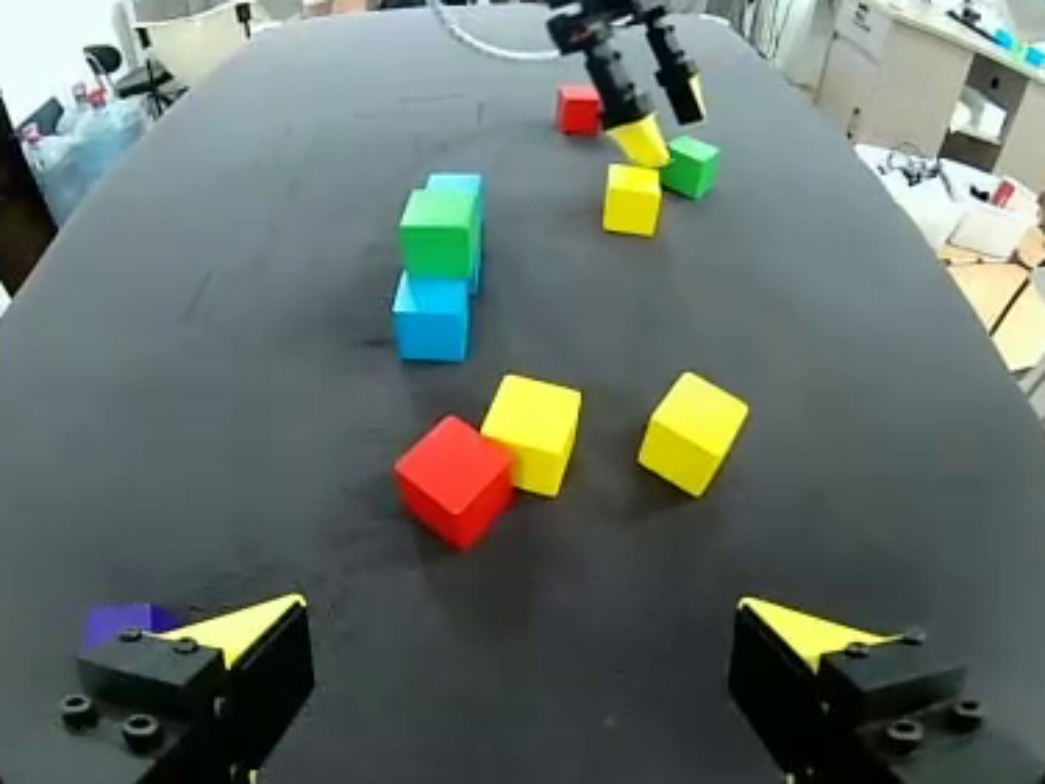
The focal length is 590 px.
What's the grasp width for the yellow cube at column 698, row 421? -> Around 3.1 cm, I'd say.
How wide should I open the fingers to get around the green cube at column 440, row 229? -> 3.2 cm or so.
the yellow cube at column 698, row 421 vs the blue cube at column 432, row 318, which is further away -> The blue cube is further.
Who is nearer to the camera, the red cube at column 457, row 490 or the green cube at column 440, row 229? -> The red cube is the nearer one.
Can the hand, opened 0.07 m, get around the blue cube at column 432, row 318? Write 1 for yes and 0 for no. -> 1
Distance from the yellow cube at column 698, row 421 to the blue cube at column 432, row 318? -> Looks like 11.9 cm.
